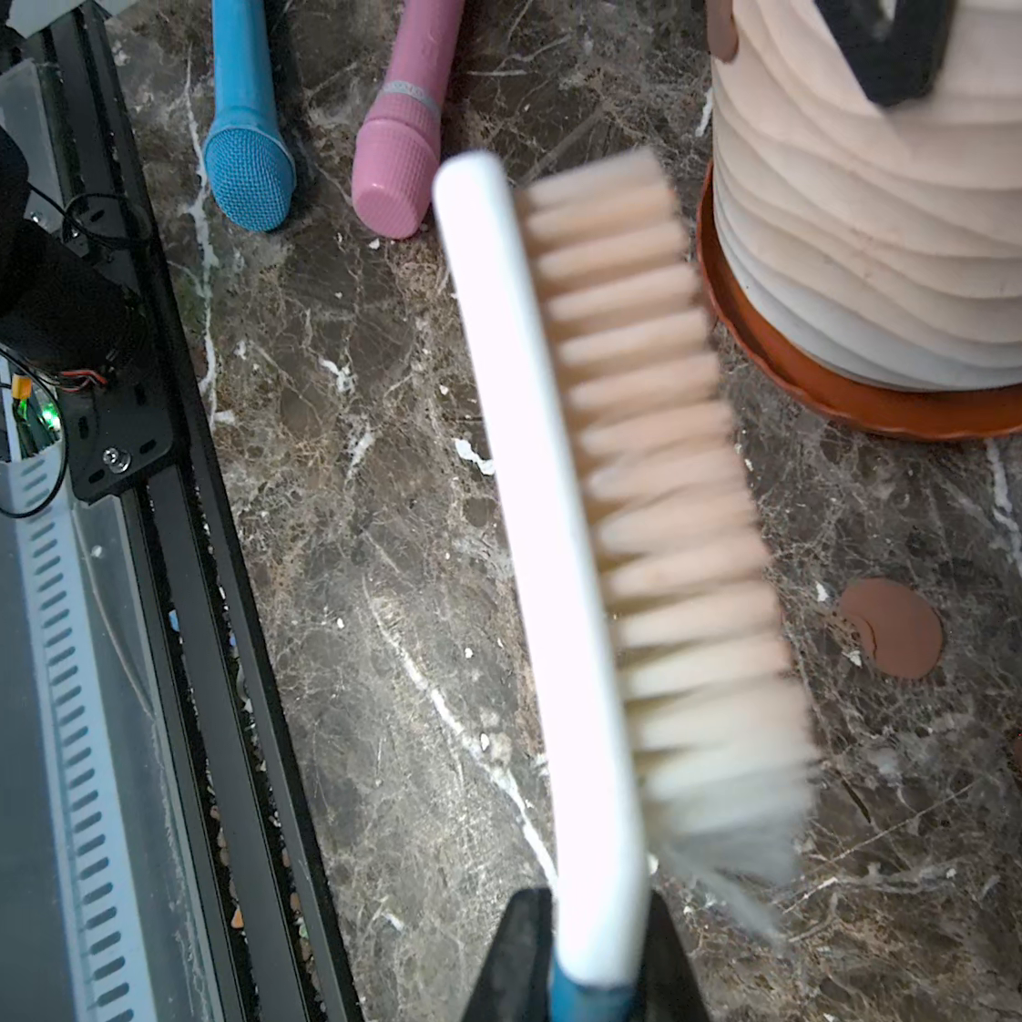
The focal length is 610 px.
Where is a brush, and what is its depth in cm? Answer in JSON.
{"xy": [631, 787], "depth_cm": 6.5}
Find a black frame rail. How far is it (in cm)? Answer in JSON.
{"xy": [286, 1011], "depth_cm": 27.3}
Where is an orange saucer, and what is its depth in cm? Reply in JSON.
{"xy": [929, 415], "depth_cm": 25.4}
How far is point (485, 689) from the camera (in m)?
0.290
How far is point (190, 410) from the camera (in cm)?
36.6
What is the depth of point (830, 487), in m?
0.280
